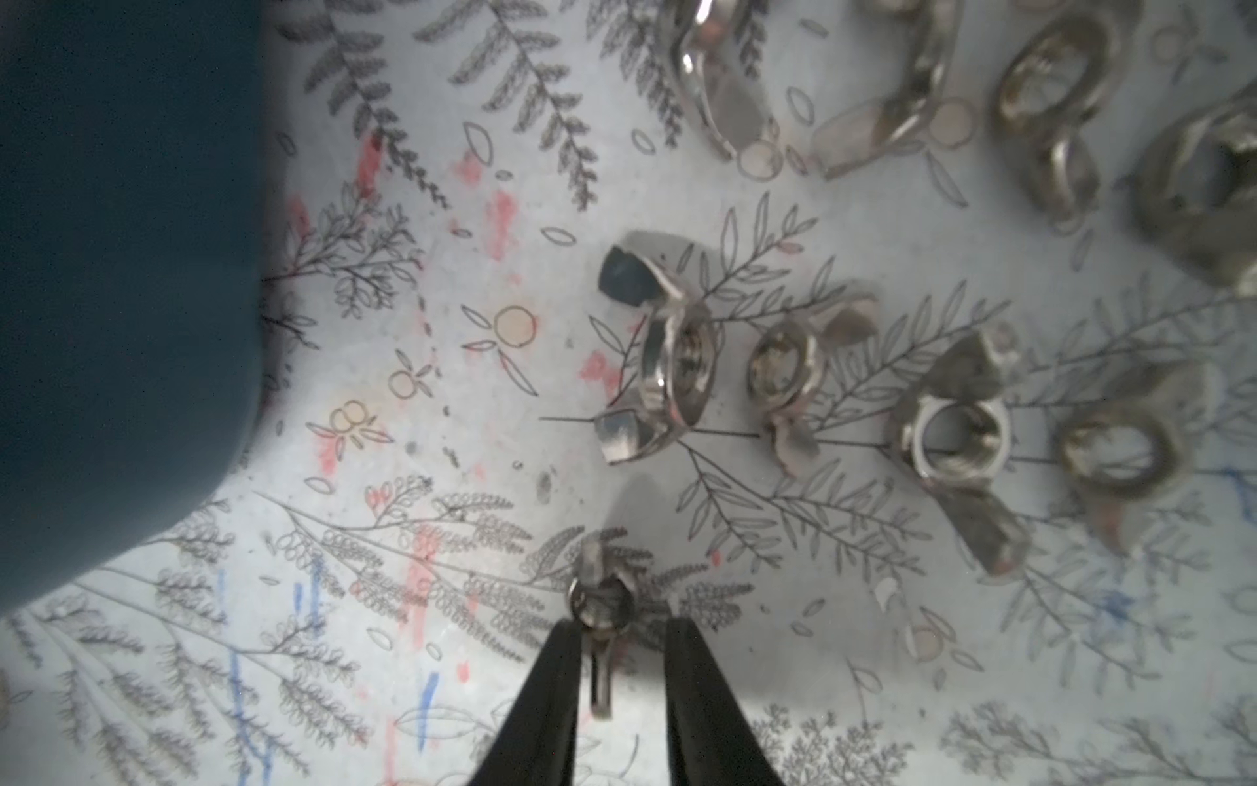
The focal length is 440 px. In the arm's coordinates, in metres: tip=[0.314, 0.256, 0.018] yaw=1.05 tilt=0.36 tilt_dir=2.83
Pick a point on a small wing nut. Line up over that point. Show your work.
Small wing nut: at (603, 606)
Spot straight below the gripper: (626, 638)
Error right in the image ~ -0.005 m
Error up in the image ~ 0.006 m
Image right, in the arm's axes = (cos(yaw), sin(yaw)) = (cos(1.05), sin(1.05)) = (0.498, 0.867)
Image up, in the arm's axes = (-sin(yaw), cos(yaw)) = (-0.867, 0.498)
Move = error right * image right + error up * image up = -0.005 * (0.498, 0.867) + 0.006 * (-0.867, 0.498) = (-0.008, -0.001) m
Goal = tip + move = (0.314, 0.256) + (-0.008, -0.001) = (0.306, 0.255) m
Length of the move = sqrt((-0.008)**2 + (-0.001)**2) = 0.008 m
Already lined up (within 0.02 m)? 0.008 < 0.02, so yes
